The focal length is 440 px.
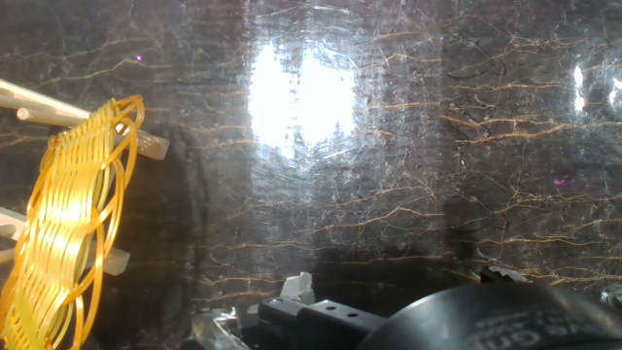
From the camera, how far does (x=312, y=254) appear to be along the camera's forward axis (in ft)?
1.392

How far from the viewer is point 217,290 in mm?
427

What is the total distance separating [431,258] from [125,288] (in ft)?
0.971

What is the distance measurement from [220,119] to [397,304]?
0.247m

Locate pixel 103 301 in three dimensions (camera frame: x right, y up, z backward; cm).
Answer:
(-20.7, -12.0, -42.8)

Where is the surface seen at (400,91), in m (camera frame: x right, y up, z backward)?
(0.080, 0.082, -0.420)

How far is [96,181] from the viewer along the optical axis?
9.45 inches

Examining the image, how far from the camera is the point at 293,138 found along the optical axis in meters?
0.422

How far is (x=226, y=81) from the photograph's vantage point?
0.421 meters

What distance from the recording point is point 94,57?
42.2 centimetres

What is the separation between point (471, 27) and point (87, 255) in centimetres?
37.3

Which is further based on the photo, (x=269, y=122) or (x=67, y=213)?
(x=269, y=122)

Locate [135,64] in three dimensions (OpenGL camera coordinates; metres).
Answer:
(-0.173, 0.108, -0.421)

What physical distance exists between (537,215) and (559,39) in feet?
0.551

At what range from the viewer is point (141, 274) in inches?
16.82

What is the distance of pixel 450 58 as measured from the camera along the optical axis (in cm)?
41.9

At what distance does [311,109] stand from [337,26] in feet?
0.269

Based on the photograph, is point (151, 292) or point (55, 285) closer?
point (55, 285)

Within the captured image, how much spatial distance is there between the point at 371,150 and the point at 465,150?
3.50 inches

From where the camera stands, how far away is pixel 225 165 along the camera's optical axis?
0.423m

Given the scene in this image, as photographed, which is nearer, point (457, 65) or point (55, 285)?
point (55, 285)
